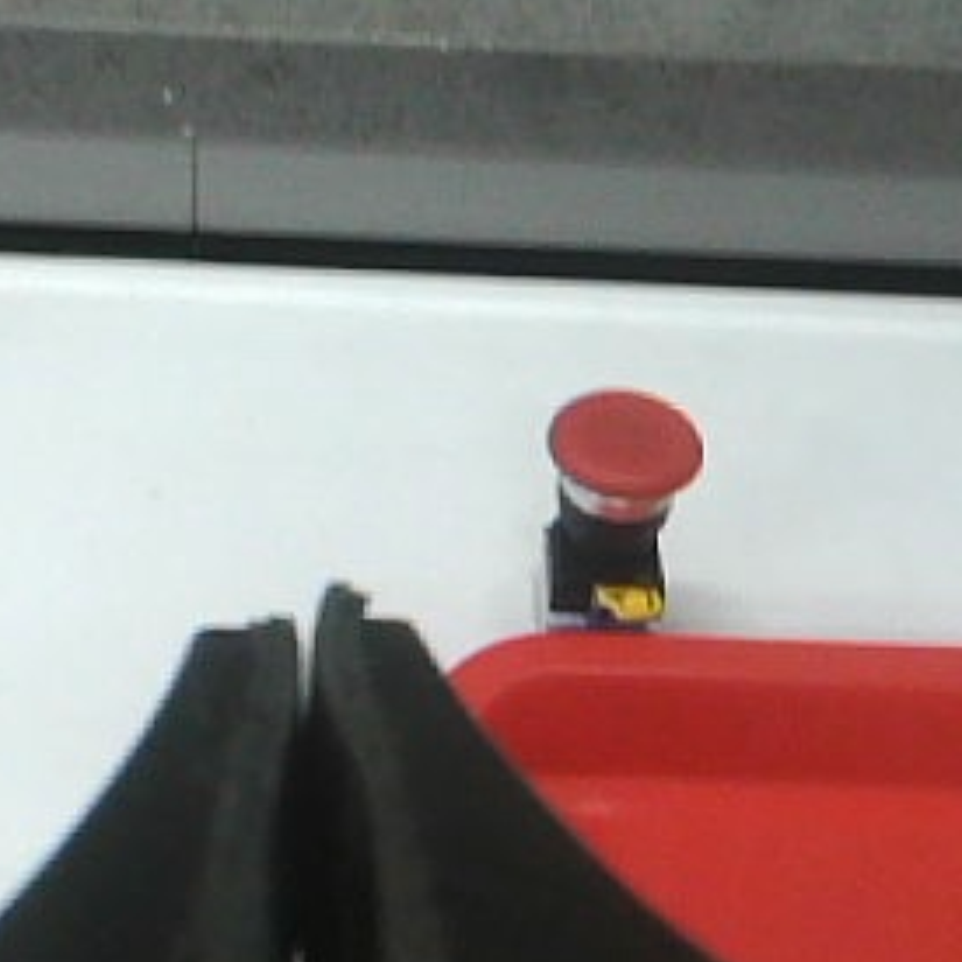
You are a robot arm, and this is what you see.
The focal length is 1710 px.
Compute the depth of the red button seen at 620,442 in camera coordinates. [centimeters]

Around 42.4 centimeters

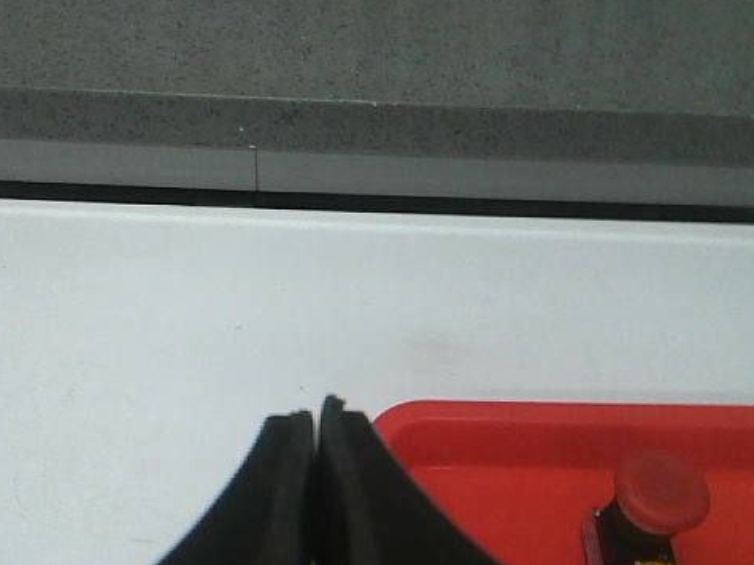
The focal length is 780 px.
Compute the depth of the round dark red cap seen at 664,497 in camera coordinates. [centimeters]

Around 32.7 centimeters

